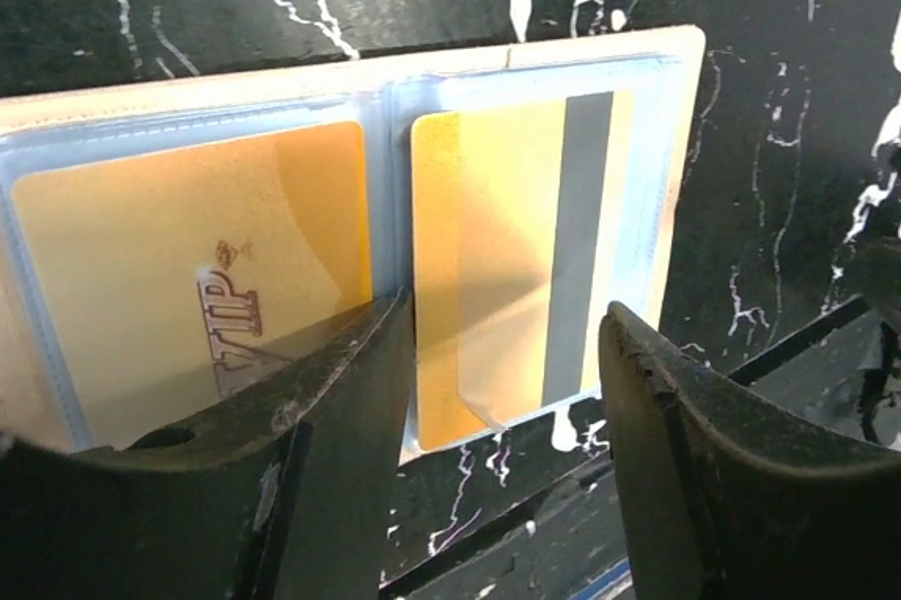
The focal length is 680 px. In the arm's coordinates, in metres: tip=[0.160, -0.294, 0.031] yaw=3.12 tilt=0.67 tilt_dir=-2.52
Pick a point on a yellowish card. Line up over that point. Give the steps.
Yellowish card: pixel (197, 242)
Spot straight below the gripper: (479, 290)
Offset right in the picture ≈ -0.056 m
Offset up in the picture ≈ 0.030 m
Picture right, in the arm's axes = (cos(yaw), sin(yaw)) = (cos(3.12), sin(3.12)) = (-1.000, 0.022)
Picture up, in the arm's axes = (-sin(yaw), cos(yaw)) = (-0.022, -1.000)
Move = offset right · picture right + offset up · picture up = -0.056 · (-1.000, 0.022) + 0.030 · (-0.022, -1.000) = (0.055, -0.031) m
New position = tip + move = (0.160, -0.294) + (0.055, -0.031) = (0.215, -0.325) m
Length of the move = √(0.055² + (-0.031)²) = 0.063 m
Already lined up (within 0.02 m)? 0.063 ≥ 0.02, so no
